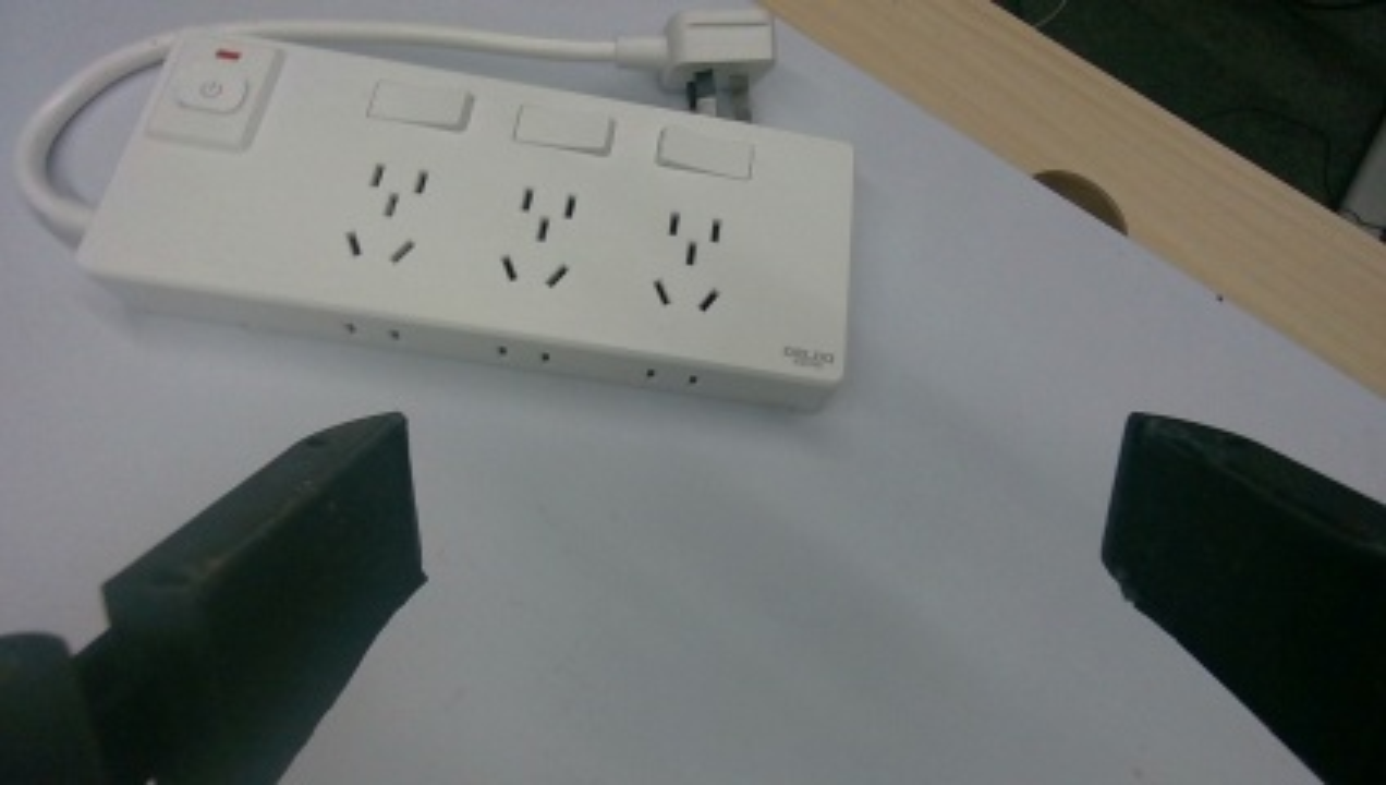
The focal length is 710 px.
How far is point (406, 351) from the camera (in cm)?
21.4
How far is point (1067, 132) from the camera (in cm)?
30.4
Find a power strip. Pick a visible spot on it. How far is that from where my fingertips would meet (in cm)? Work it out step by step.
Where the fingertips would meet: at (748, 433), depth ≈ 11.2 cm
Power strip: at (465, 220), depth ≈ 20.7 cm
Forward = object depth - fingertip depth = 20.7 - 11.2 = 9.5 cm
Right of the fingertips ≈ -7.5 cm
Down from the fingertips ≈ -5.6 cm
Straight-line distance = √(forward² + right² + down²) = √(9.5² + (-7.5)² + (-5.6)²) = 13.3 cm
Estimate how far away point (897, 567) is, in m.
0.211
